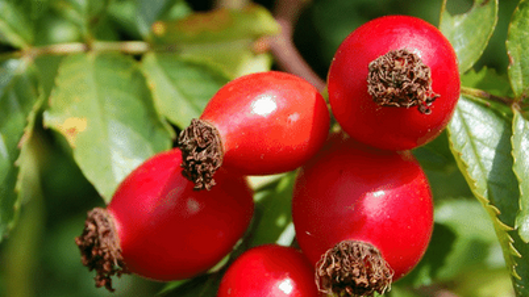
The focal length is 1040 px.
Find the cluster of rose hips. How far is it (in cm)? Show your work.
Pixel: (327, 200)
Endpoints: (111, 289), (453, 53)
Span in the image = √((453 − 111)² + (289 − 53)²) = 416 px
Physical span ≈ 4.5 cm
Distance = focal length × physical span ÷ span in the image = 1040 × 4.5 ÷ 416 = 11.2 cm
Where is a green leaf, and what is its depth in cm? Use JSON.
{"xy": [495, 183], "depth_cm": 11.8}
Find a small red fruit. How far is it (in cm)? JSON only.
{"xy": [361, 218], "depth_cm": 11.0}
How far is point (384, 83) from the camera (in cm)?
10.6
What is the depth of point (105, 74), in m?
0.144
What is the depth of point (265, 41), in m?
0.168
